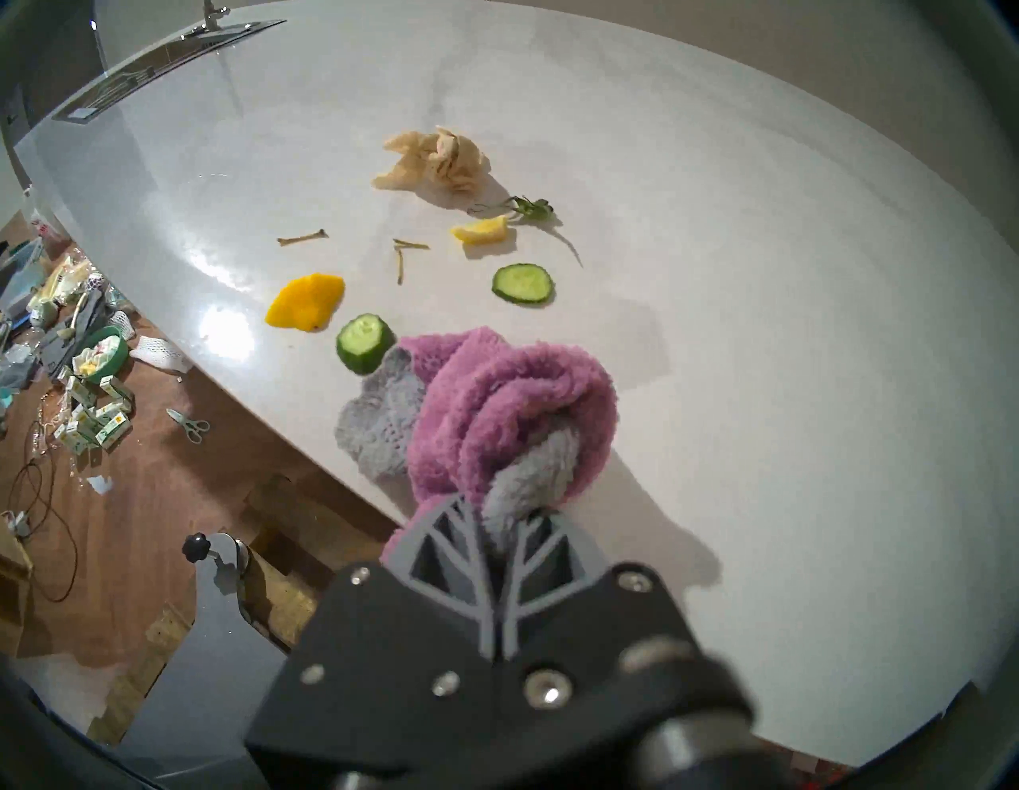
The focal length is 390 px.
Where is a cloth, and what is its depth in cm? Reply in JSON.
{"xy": [511, 429], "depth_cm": 9.6}
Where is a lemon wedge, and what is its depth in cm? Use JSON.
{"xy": [486, 231], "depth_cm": 21.2}
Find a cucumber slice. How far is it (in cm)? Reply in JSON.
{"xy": [366, 338], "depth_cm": 16.8}
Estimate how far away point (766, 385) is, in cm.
17.3
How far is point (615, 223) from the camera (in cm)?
23.4
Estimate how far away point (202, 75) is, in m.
0.417
